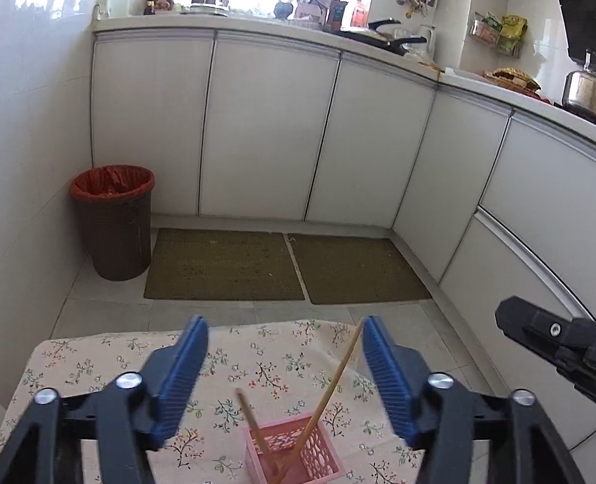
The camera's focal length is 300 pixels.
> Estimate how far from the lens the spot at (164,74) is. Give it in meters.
Maybe 0.766 m.
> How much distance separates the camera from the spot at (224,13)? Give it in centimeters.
The camera is 107.1 cm from the spot at (224,13).
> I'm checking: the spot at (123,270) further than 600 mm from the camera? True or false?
True.
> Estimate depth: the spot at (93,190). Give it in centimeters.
The spot at (93,190) sits about 78.5 cm away.
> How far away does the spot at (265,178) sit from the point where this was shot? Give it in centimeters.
Approximately 105.3 cm.
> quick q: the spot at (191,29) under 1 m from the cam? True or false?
True.
